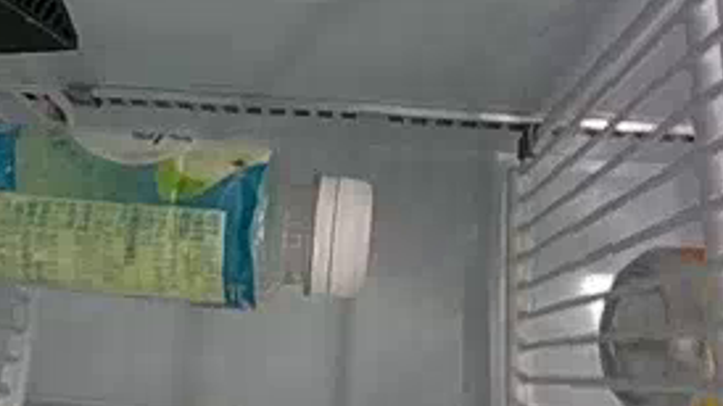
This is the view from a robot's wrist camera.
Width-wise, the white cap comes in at 1.6 centimeters.
